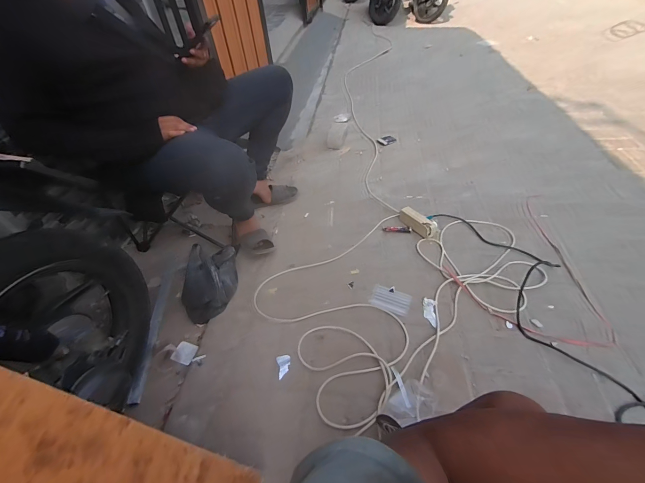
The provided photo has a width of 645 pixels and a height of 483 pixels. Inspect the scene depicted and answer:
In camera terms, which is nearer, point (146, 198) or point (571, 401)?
point (571, 401)

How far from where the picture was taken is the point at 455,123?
6.254 ft

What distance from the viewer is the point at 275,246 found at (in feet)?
3.936

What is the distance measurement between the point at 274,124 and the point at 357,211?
50.3 cm

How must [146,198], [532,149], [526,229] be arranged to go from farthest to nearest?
1. [532,149]
2. [526,229]
3. [146,198]

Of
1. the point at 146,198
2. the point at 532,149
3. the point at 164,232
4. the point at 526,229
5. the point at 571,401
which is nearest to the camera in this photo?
the point at 571,401

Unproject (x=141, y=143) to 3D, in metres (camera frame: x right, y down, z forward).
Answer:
(-0.574, -0.311, 0.944)

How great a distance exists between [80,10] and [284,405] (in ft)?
3.781

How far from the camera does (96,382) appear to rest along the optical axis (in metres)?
0.537

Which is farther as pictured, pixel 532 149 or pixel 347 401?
pixel 532 149

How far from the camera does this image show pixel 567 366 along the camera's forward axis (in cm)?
79.5

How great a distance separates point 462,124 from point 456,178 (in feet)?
2.216

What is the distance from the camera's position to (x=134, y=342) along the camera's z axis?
2.645ft

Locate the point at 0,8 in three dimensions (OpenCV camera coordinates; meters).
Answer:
(-0.749, -0.544, 0.693)

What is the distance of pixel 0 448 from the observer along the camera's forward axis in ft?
0.937

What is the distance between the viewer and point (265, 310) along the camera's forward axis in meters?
0.983

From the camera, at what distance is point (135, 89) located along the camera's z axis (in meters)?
0.877

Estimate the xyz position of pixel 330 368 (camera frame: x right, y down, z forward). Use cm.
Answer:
(2.1, 35.8, 84.2)

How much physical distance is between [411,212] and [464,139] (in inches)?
35.96

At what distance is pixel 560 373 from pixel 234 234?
3.766 feet

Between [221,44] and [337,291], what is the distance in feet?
5.068

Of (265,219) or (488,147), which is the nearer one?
(265,219)

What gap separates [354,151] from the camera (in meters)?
1.697
